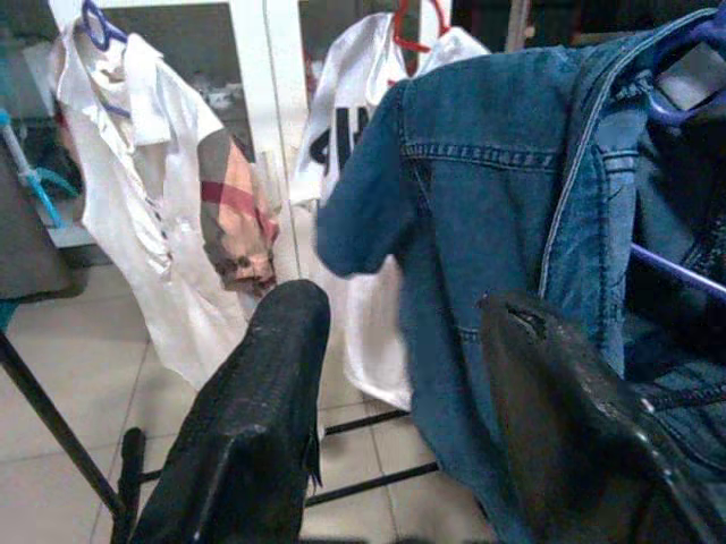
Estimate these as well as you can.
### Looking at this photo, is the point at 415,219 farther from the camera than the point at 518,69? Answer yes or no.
Yes.

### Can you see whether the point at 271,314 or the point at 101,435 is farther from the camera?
point at 101,435

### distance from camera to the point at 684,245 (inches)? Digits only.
11

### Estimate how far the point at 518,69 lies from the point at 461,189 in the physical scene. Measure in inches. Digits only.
3

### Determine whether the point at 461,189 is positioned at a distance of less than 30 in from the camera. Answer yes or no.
Yes.

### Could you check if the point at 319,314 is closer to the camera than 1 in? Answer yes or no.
No.

